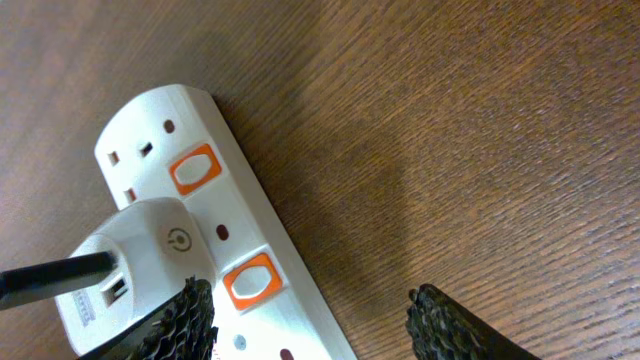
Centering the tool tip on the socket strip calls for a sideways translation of 67 mm left.
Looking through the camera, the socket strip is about 147 mm away.
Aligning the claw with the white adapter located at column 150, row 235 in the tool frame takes 57 mm left and 7 mm up.
